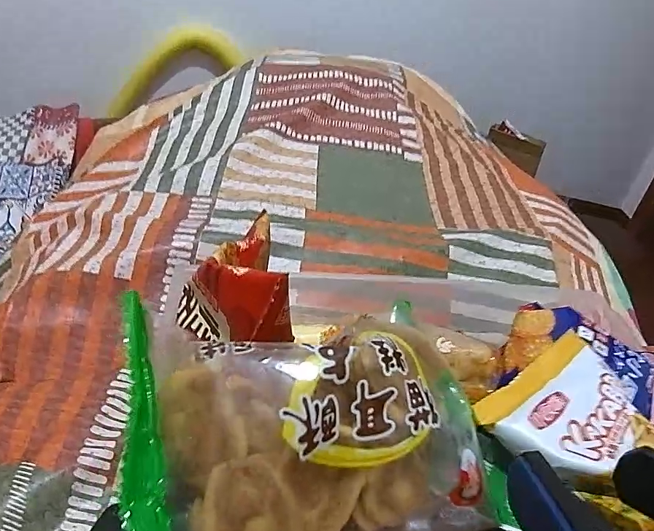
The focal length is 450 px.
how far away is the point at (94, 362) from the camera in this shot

The estimated depth of the point at (94, 362) from the camera is 23.8 centimetres.

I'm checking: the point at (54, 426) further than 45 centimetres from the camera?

nope

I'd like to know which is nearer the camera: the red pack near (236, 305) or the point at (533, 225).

Of the two, the red pack near (236, 305) and the point at (533, 225), the one nearest the camera is the red pack near (236, 305).

